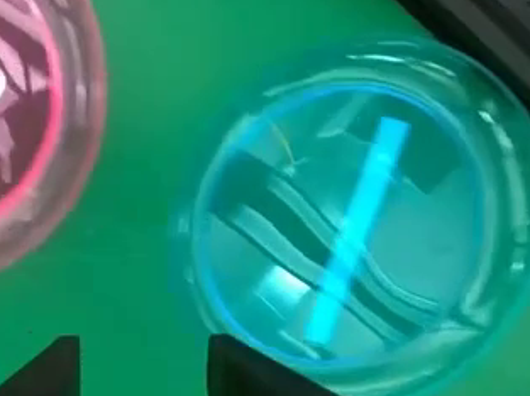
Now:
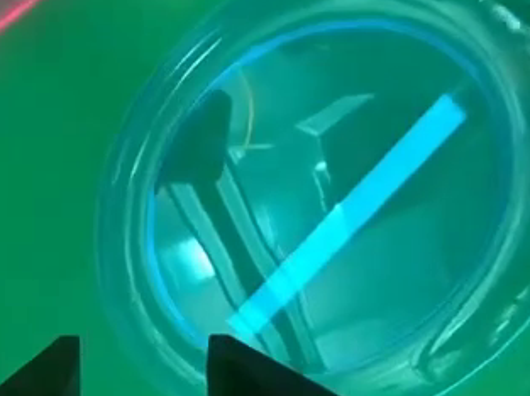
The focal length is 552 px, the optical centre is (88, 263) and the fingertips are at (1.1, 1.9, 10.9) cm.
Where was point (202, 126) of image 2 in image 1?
[238, 168]
